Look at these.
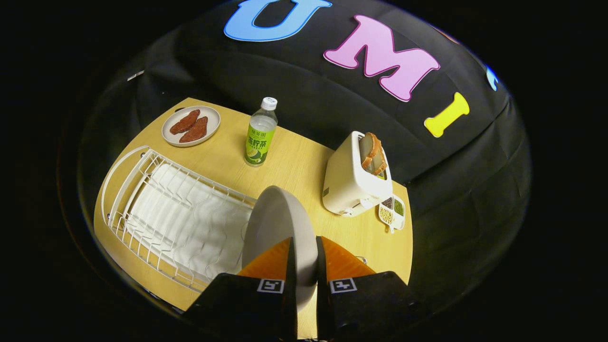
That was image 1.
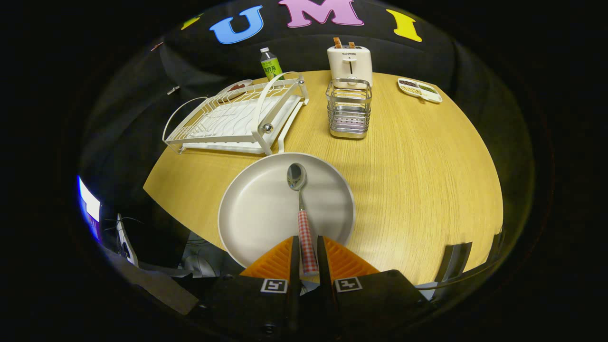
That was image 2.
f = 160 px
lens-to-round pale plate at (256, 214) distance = 215mm
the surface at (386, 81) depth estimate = 400mm
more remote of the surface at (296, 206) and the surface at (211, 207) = the surface at (211, 207)
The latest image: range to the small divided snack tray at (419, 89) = 316mm
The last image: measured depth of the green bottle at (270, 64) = 378mm
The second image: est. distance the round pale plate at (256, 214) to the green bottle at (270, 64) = 527mm
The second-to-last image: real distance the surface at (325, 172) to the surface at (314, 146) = 120mm
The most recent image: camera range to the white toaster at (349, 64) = 285mm
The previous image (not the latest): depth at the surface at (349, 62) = 349mm
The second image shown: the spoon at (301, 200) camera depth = 201mm
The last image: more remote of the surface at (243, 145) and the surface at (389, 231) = the surface at (243, 145)
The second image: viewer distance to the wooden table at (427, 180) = 187mm
